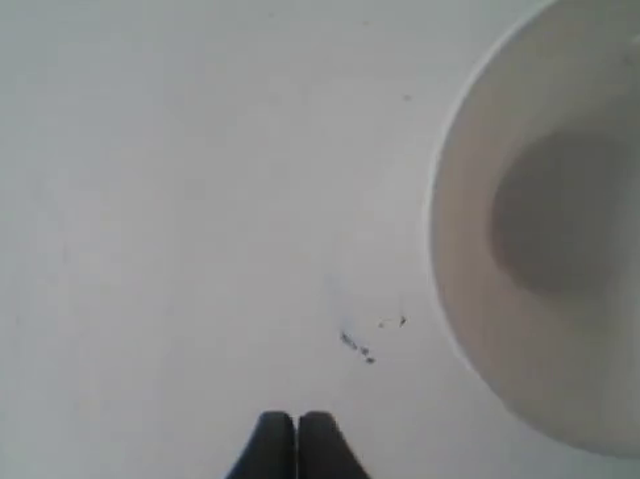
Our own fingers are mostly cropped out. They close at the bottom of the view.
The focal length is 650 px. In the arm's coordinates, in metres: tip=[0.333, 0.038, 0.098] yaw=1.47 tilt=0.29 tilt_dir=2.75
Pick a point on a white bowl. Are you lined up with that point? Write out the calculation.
White bowl: pixel (580, 237)
Going straight down, the gripper lands at: (269, 363)
Offset right in the picture ≈ 0.100 m
Offset up in the picture ≈ 0.040 m
Picture right, in the arm's axes = (cos(yaw), sin(yaw)) = (cos(1.47), sin(1.47)) = (0.101, 0.995)
Picture up, in the arm's axes = (-sin(yaw), cos(yaw)) = (-0.995, 0.101)
Move = offset right × picture right + offset up × picture up = 0.100 × (0.101, 0.995) + 0.040 × (-0.995, 0.101) = (-0.030, 0.104) m
Target = tip + move = (0.333, 0.038) + (-0.030, 0.104) = (0.303, 0.142) m
Length of the move = √((-0.030)² + 0.104²) = 0.108 m
Lined up (within 0.02 m)? 0.108 ≥ 0.02, so no
